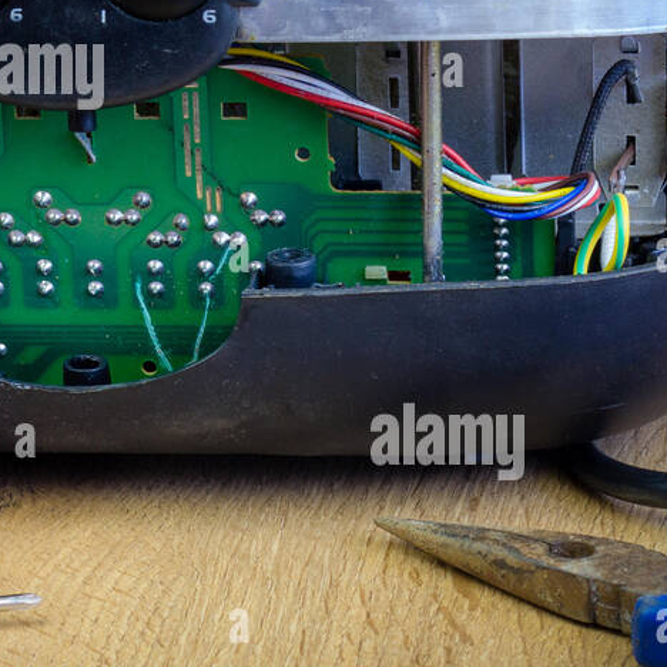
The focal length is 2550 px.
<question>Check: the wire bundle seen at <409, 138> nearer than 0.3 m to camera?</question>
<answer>No.</answer>
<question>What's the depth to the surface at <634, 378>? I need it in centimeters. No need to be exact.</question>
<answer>52 cm.</answer>
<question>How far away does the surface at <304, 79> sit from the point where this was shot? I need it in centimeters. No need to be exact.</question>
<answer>53 cm.</answer>
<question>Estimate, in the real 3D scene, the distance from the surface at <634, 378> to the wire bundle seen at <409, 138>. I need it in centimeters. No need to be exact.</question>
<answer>7 cm.</answer>
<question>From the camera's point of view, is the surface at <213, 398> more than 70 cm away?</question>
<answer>No.</answer>
